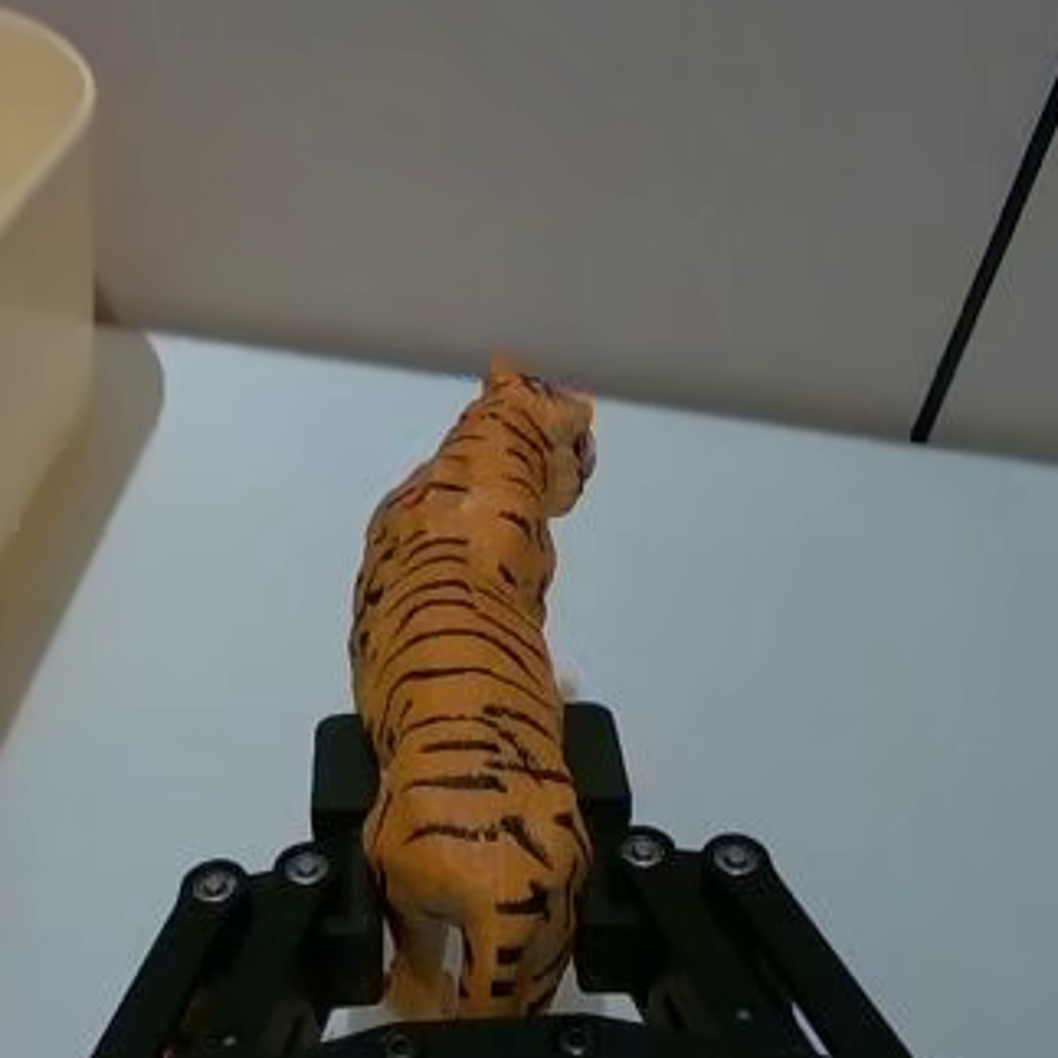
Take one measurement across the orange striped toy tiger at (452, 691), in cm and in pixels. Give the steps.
Actual size: about 2.6 cm
Opposite edges: (355, 691), (561, 693)
Size in the image = sqrt((561 - 355)^2 + (693 - 691)^2) = 206 px
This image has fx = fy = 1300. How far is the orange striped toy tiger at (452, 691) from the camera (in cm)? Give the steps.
Depth = focal length * actual size / size in the image = 1300 * 2.6 / 206 = 16.4 cm
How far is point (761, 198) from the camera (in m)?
0.29
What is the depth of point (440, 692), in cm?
15.7
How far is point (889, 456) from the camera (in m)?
0.32
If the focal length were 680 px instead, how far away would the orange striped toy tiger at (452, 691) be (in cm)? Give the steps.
Depth = focal length * actual size / size in the image = 680 * 2.6 / 206 = 8.6 cm
